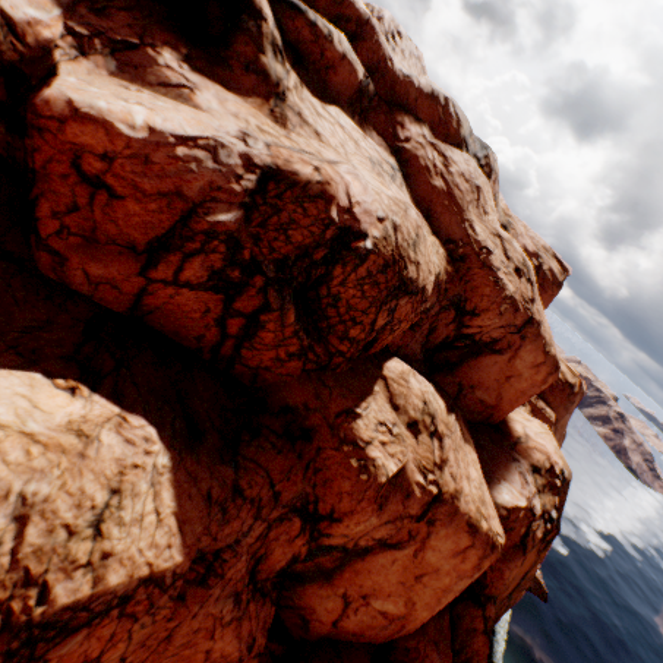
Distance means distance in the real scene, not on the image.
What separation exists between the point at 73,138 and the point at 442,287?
20718 millimetres

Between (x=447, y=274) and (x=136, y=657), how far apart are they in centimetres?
2279

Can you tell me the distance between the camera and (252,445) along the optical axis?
18869mm

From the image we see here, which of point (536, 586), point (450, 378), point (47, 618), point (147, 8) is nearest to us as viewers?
point (47, 618)

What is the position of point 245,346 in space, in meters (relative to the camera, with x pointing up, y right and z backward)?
(-0.46, -3.30, -18.93)

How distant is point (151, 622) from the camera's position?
14.9 m

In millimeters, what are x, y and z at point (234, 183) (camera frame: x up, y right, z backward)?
(5390, -3415, -16720)

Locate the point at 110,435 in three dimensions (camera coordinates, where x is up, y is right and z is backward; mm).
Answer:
(-2634, -5742, -13283)

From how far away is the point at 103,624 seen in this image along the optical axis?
42.8 feet

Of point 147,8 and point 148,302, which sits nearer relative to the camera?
point 148,302

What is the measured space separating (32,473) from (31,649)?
3.63 metres

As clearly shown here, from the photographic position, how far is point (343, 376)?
21.9 metres

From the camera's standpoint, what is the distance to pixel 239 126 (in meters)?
18.4

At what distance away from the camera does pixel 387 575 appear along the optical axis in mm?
25407

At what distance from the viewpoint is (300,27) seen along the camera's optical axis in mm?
22892

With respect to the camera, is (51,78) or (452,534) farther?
(452,534)

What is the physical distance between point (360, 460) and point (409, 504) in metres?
3.74

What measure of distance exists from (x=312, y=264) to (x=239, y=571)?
11969mm

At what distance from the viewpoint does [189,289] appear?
55.7 feet

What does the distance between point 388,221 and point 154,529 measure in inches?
554

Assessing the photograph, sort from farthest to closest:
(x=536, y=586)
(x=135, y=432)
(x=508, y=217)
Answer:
(x=536, y=586), (x=508, y=217), (x=135, y=432)

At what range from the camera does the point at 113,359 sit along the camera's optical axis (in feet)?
50.8

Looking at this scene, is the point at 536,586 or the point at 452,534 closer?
the point at 452,534
